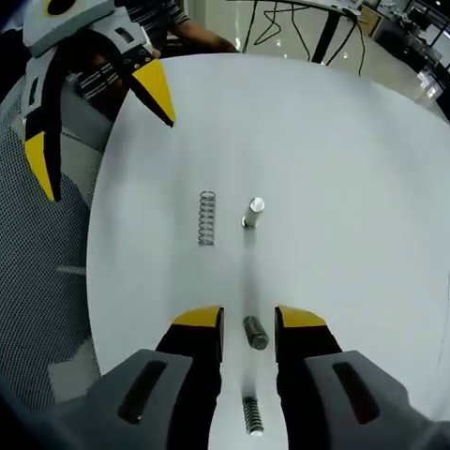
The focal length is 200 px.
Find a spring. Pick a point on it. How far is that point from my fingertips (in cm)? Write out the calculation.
Where the fingertips would meet: pixel (248, 313), depth ≈ 12.5 cm
Spring: pixel (206, 197), depth ≈ 20.7 cm
Ahead = object depth - fingertip depth = 20.7 - 12.5 = 8.2 cm
Right of the fingertips ≈ -4.2 cm
Down from the fingertips ≈ -8.9 cm
Distance = sqrt(ahead^2 + right^2 + down^2) = sqrt(8.2^2 + (-4.2)^2 + (-8.9)^2) = 12.8 cm
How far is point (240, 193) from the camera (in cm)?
21.0
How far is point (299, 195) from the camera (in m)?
0.215
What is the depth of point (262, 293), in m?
0.186
